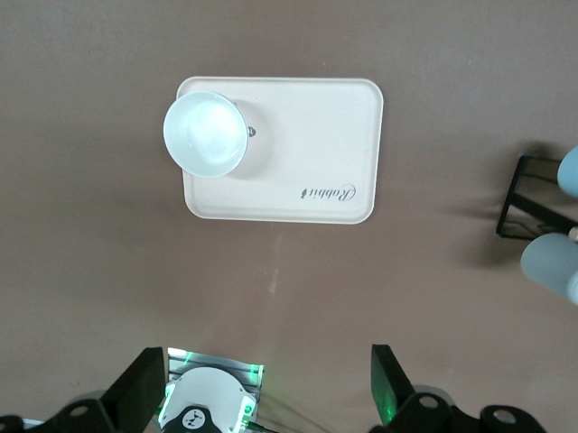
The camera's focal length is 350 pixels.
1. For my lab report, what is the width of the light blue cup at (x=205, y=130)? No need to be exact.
12 centimetres
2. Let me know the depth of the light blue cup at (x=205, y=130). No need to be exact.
53 centimetres
